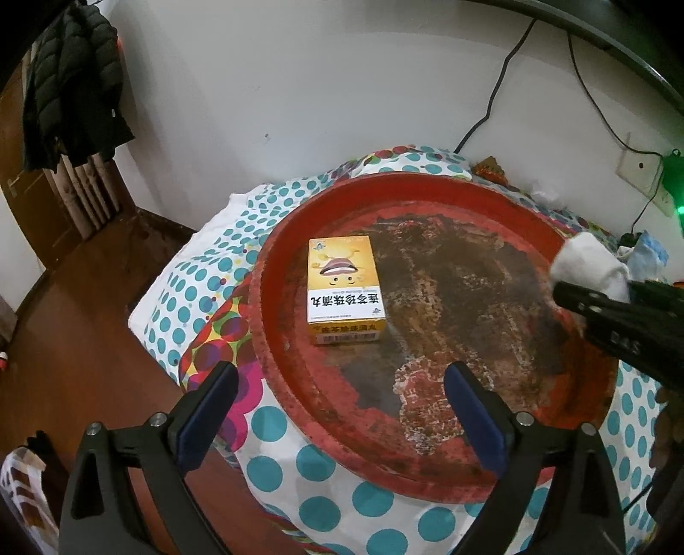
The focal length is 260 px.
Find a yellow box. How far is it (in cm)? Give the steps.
Pixel: (345, 309)
Edges: (307, 292), (379, 287)
Span in pixels = √((379 - 307)² + (292 - 287)²) = 72 px
Real span ≈ 5.0 cm
Depth = focal length × real span / span in pixels = 260 × 5.0 / 72 = 18.1 cm
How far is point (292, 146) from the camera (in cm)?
55.2
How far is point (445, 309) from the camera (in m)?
0.206
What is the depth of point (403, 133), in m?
0.410
